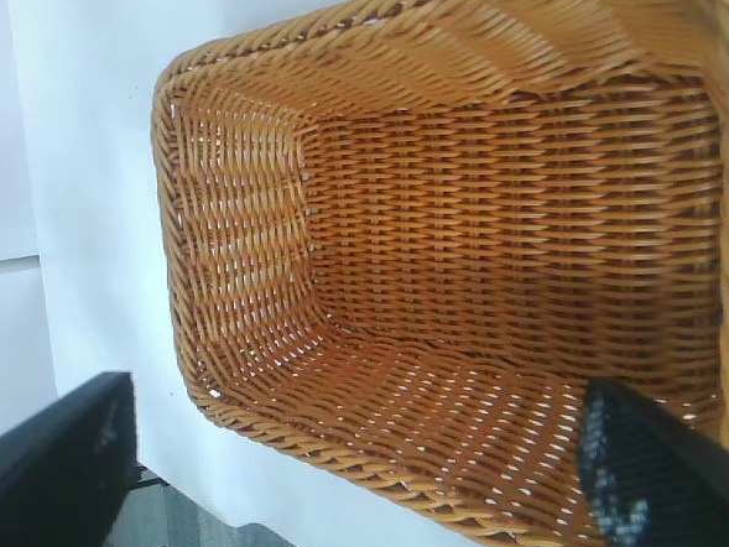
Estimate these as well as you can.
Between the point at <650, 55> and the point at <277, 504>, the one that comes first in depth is the point at <650, 55>.
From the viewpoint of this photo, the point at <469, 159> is 29.2 cm away.
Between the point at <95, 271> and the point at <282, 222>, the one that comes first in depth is the point at <282, 222>.
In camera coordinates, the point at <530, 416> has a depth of 27.1 cm.
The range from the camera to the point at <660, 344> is 24.9 cm.
